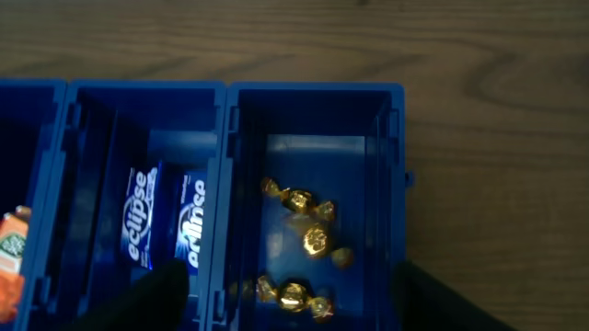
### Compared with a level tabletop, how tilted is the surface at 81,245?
~89 deg.

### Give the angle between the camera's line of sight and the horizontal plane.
~79 deg.

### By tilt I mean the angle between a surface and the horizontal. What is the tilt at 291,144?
~3 deg.

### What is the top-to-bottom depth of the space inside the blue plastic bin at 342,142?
~7.9 cm.

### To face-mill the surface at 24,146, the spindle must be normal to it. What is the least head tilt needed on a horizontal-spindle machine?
~4 deg.

